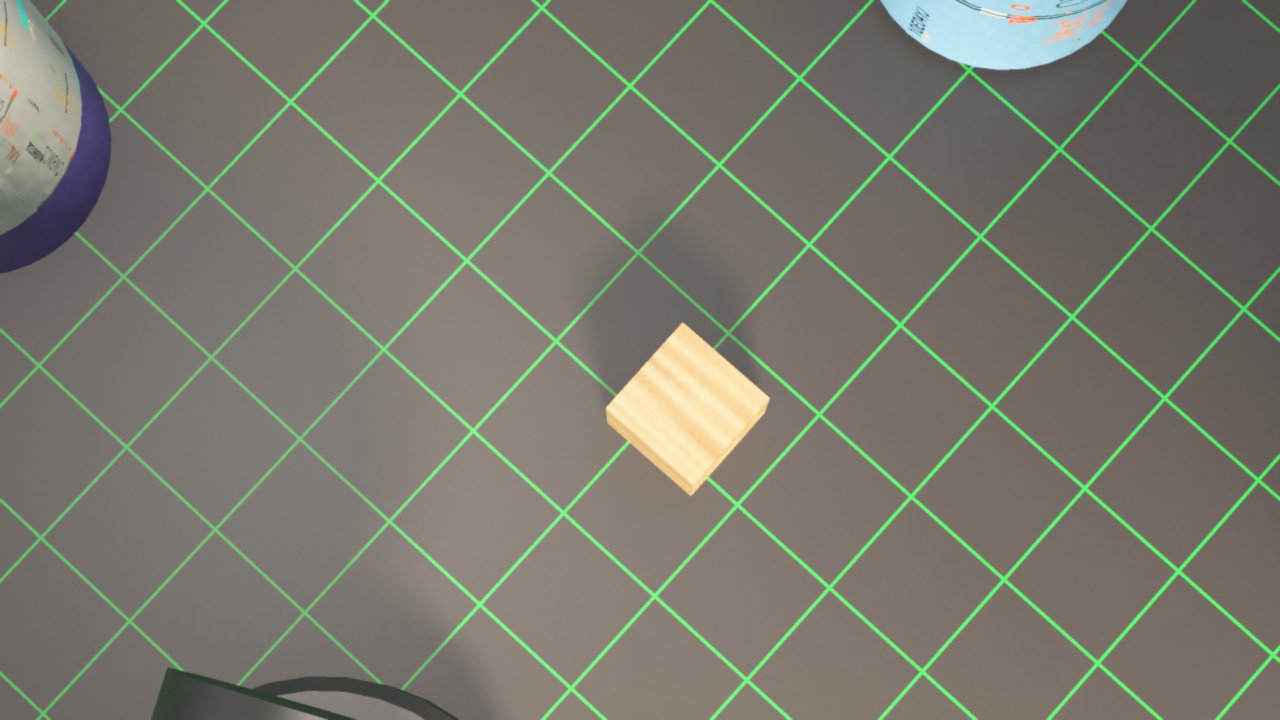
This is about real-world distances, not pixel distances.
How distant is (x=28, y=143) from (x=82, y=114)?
46 millimetres

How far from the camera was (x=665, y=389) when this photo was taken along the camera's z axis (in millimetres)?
697

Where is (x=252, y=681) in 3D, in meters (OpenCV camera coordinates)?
(-0.109, 0.091, 0.716)

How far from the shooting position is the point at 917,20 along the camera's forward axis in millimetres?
722

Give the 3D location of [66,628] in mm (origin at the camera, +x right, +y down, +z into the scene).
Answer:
(-162, 76, 719)

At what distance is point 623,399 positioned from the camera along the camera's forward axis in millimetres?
696

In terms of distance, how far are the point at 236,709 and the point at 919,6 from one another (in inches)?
10.98

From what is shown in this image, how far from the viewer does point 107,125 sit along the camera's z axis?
737mm

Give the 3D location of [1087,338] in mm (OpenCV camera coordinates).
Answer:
(129, -6, 731)

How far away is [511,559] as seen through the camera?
721 mm

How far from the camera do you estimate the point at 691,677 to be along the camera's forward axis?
71.6 centimetres

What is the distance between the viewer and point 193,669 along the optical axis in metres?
0.717

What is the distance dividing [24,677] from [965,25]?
1.051ft

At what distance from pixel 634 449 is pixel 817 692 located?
0.282 feet

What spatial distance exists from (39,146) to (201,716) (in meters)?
0.171

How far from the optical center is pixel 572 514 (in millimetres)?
723

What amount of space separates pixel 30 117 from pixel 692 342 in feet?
0.610

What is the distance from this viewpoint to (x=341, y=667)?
0.717m
